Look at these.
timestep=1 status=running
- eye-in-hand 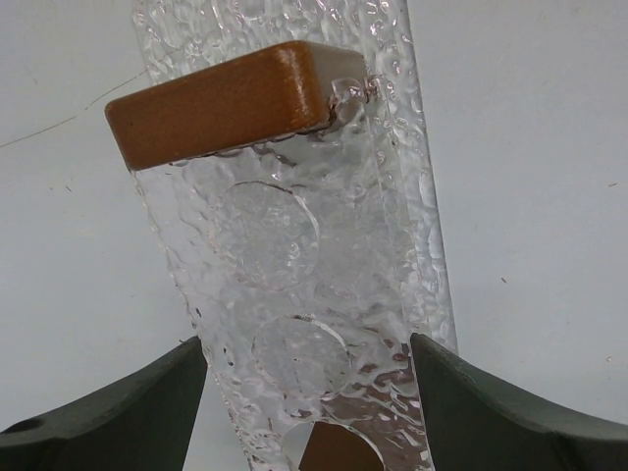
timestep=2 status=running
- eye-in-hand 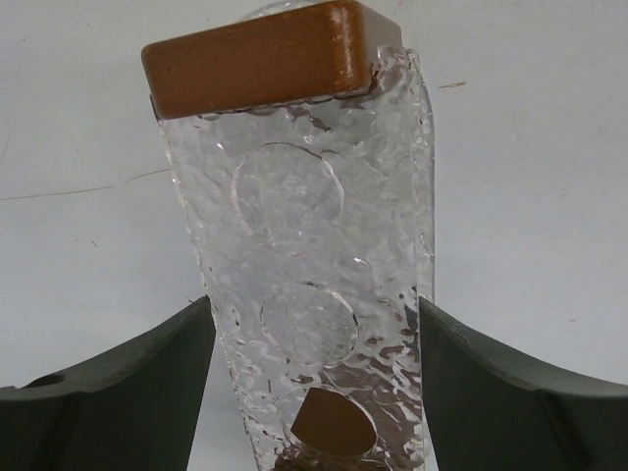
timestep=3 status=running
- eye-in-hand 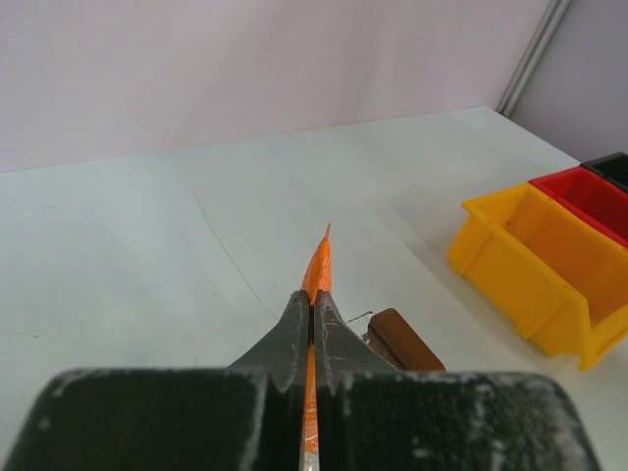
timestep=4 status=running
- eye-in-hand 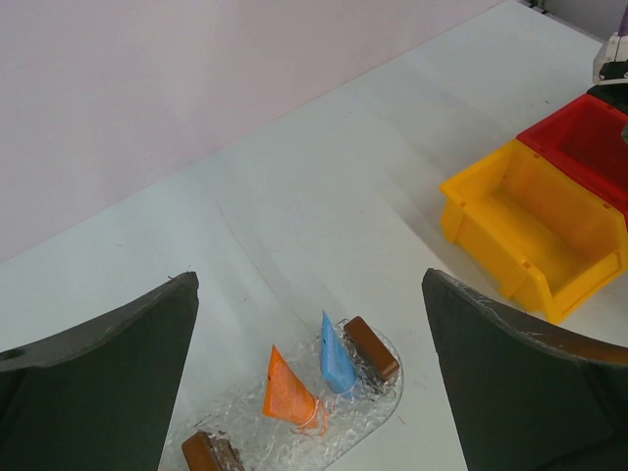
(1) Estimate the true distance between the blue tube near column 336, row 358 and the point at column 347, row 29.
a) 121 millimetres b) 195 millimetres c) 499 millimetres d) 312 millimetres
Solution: c
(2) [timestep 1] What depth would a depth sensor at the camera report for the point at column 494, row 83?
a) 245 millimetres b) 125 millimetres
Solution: b
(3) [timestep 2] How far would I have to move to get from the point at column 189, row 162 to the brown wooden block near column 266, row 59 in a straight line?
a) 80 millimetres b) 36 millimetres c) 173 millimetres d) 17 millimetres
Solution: b
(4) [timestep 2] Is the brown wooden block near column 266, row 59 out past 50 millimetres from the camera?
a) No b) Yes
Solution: b
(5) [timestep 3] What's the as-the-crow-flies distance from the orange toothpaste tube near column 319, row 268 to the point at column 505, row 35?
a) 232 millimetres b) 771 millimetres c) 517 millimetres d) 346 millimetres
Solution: b
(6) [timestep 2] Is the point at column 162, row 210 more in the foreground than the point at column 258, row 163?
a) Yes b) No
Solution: b
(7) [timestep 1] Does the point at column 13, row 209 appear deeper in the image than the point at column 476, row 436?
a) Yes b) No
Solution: a
